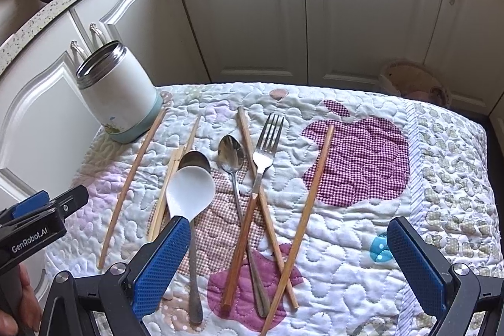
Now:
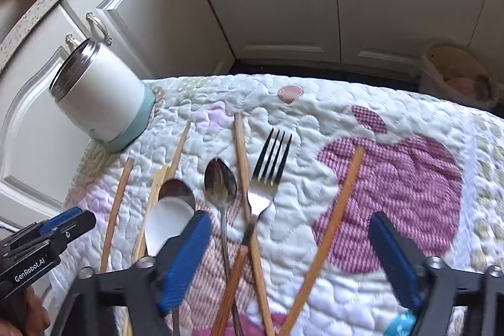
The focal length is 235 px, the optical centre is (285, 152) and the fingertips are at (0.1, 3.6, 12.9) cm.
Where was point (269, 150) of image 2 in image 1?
[267, 130]
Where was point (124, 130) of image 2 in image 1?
[138, 122]
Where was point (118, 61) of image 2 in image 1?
[138, 64]
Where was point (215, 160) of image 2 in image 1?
[227, 136]
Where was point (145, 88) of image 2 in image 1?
[155, 90]
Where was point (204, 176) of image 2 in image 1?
[217, 150]
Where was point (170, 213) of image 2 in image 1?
[189, 178]
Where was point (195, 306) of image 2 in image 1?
[212, 253]
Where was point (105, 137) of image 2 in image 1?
[122, 127]
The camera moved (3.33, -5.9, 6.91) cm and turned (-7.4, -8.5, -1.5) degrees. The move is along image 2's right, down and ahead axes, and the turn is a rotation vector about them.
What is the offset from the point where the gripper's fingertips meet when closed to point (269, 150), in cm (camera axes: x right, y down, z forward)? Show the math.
Same point in image 1: (267, 130)
Lens distortion: small
Without the rotation = (267, 130) rotated by (7.4, 8.5, 1.5) degrees = (303, 99)
Parallax in y = 99 - 150 = -51 px
Pixels from centre = 99 - 152 = -53 px
Depth = (focal length * move down - pixels from centre * move ahead) / parallax = (235 * (-5.9) - (-53) * 6.91) / (-51) = (-1386.5 - (-366.23)) / (-51) = -1020.27 / (-51) = 20.0 cm
Right of the camera = (x - centre x) * depth / focal length = (269 - 285) * 20.0 / 235 = -1.4 cm
Down from the camera = (y - centre y) * depth / focal length = (150 - 152) * 20.0 / 235 = -0.2 cm
From the fingertips = (right, down, depth) - fingertips = (-1.4, -0.2, 20.0) - (0.1, 3.6, 12.9) = (-1.5, -3.8, 7.1) cm
If I closed now, would that point be between the fingertips? no
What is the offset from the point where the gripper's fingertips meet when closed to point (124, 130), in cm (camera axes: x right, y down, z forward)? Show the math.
Same point in image 1: (138, 122)
Lens distortion: too large to triangulate
Estimated depth: about 23.3 cm
Right of the camera: about -19.4 cm
Down from the camera: about -2.7 cm
From the fingertips = (right, down, depth) - fingertips = (-19.4, -2.7, 23.3) - (0.1, 3.6, 12.9) = (-19.5, -6.3, 10.4) cm
If I closed now, would that point be between the fingertips? no
